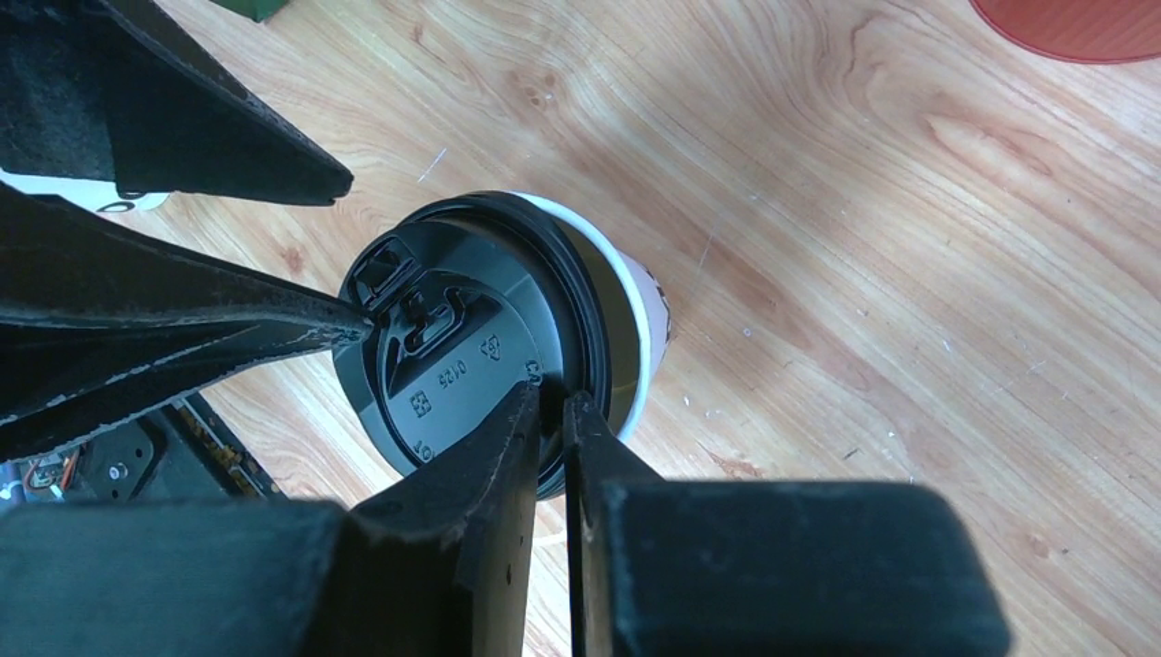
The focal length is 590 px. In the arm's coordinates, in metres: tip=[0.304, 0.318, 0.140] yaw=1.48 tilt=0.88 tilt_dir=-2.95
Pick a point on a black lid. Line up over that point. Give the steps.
Black lid: pixel (470, 281)
Where the gripper would land: (652, 352)
Gap right in the picture ≈ -0.023 m
Gap up in the picture ≈ 0.029 m
Picture right, in the arm's axes = (cos(yaw), sin(yaw)) = (cos(1.48), sin(1.48)) = (0.091, 0.996)
Picture up, in the arm's axes = (-sin(yaw), cos(yaw)) = (-0.996, 0.091)
Move = gap right × picture right + gap up × picture up = -0.023 × (0.091, 0.996) + 0.029 × (-0.996, 0.091) = (-0.031, -0.020) m
New position = tip + move = (0.304, 0.318) + (-0.031, -0.020) = (0.273, 0.298) m
Length of the move = √((-0.031)² + (-0.020)²) = 0.037 m
Lined up to begin with (within 0.02 m)? 0.037 ≥ 0.02, so no
